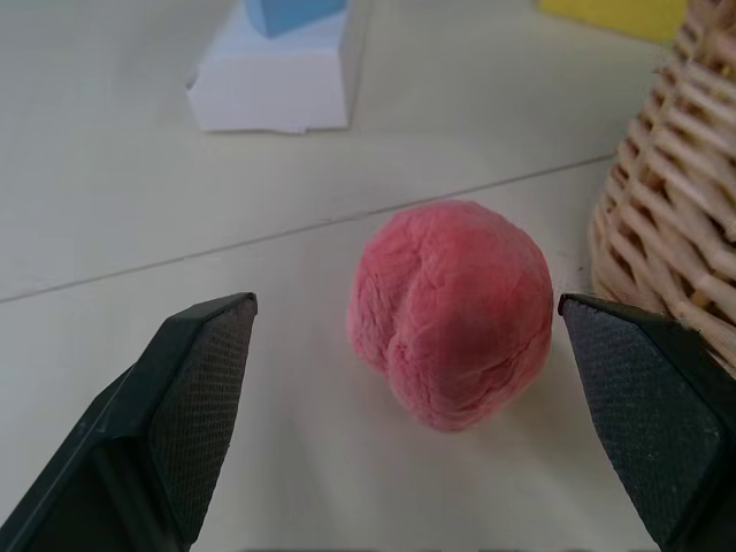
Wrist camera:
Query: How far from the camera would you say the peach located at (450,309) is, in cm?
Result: ~10.4cm
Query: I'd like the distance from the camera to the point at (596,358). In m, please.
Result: ~0.088m
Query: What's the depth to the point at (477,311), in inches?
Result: ~4.0in
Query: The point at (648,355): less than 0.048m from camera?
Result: No
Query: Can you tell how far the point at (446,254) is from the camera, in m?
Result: ~0.107m
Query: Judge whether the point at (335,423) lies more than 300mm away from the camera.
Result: No
